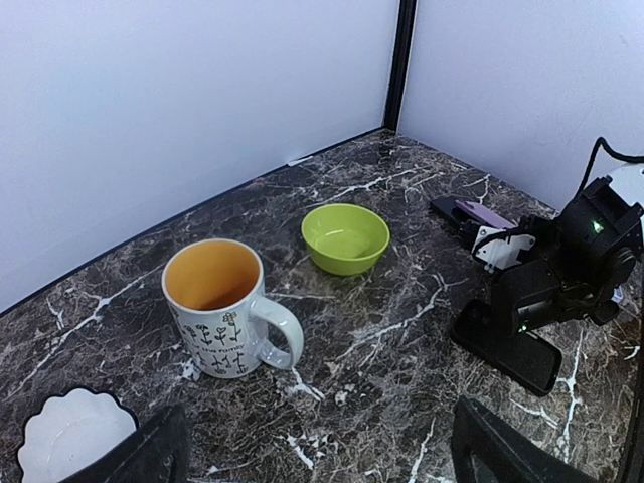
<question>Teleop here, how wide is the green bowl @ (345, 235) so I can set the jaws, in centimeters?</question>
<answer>10.9 cm.</answer>
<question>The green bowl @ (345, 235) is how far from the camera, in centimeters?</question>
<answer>48.5 cm.</answer>
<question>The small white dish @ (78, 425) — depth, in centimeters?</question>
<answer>25.4 cm.</answer>
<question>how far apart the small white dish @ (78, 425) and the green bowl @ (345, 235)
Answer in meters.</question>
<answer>0.408 m.</answer>
